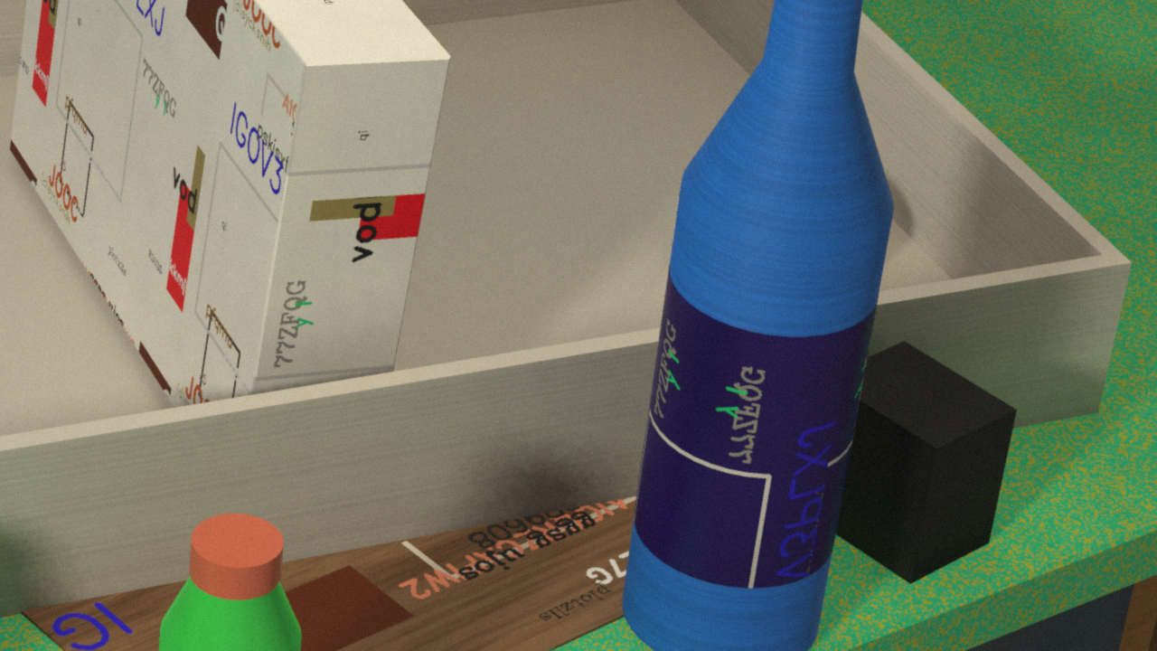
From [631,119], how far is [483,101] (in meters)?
0.07

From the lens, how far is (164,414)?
1.29m

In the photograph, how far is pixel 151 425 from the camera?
1.28 metres

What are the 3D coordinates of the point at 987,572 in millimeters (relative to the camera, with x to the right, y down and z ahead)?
(162, 98, 1390)

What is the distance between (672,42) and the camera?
5.708ft

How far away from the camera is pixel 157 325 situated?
4.667 feet

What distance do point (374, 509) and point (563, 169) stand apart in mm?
314

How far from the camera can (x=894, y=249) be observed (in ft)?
5.22

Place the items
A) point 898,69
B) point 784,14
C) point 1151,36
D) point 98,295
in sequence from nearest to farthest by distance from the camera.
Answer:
1. point 784,14
2. point 98,295
3. point 898,69
4. point 1151,36

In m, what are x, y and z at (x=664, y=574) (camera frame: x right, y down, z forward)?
(0.032, 0.092, 1.303)

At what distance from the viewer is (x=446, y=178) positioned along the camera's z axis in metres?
1.60

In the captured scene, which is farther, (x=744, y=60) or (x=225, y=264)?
(x=744, y=60)

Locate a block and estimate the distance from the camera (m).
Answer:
[923, 464], 1.352 m

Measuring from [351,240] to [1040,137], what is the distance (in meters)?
0.50

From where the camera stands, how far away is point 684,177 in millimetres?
1246

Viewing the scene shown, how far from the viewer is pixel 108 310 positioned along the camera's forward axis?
4.847ft

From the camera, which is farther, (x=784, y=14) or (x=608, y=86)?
(x=608, y=86)

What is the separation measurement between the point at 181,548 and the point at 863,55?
0.46m
